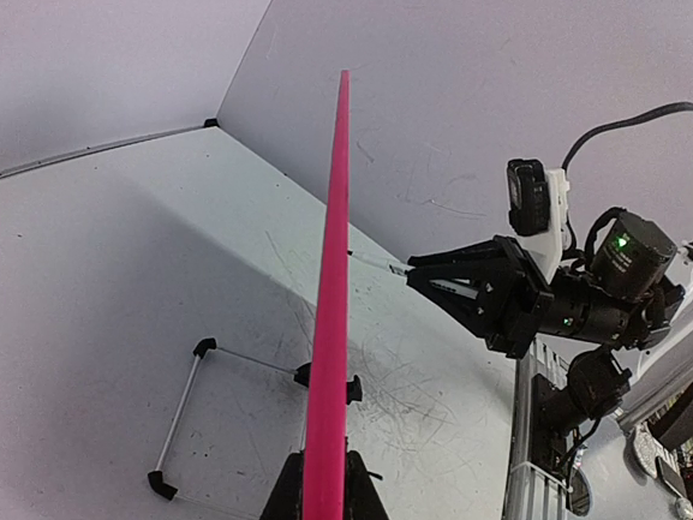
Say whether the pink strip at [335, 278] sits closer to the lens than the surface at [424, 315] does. yes
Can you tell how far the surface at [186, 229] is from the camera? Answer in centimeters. approximately 48.0 centimeters
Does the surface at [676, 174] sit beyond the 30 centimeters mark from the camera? yes
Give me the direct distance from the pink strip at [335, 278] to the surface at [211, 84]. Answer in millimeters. approximately 717 millimeters
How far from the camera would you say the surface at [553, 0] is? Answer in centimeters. approximately 48.4 centimeters
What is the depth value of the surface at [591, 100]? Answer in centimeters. approximately 52.1 centimeters
